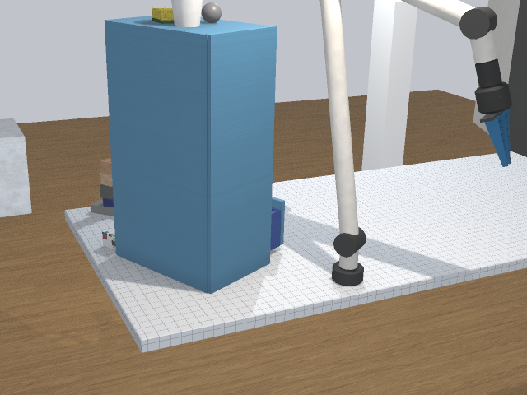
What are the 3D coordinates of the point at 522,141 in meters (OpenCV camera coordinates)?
(1.378, -0.300, 3.859)

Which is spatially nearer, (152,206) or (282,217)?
(152,206)

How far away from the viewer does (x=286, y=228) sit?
75.05 inches

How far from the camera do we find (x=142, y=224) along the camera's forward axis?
163.0 cm

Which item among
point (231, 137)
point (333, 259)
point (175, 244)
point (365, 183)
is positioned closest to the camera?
point (231, 137)

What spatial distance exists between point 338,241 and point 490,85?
18.43 inches

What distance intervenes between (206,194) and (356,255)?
0.37m

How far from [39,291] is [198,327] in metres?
2.01

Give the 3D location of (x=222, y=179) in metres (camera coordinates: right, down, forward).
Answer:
(-0.084, -0.036, 1.491)

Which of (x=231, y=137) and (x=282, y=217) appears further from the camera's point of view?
(x=282, y=217)

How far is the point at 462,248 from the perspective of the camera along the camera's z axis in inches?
71.21

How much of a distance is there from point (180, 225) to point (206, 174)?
152mm

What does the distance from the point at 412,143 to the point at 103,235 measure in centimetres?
425.5

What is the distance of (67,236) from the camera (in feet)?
12.50

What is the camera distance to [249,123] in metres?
1.52

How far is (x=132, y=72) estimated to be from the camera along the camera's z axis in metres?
1.52

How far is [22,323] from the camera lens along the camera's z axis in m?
2.96

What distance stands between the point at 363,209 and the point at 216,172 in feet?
2.29

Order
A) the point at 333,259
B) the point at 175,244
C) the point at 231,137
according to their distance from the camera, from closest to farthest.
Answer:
the point at 231,137
the point at 175,244
the point at 333,259

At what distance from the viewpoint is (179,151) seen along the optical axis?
58.82 inches

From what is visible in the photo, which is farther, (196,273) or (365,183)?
(365,183)

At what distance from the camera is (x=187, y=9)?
4.752 ft

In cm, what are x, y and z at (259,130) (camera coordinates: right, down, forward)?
(-0.8, -14.3, 155.0)
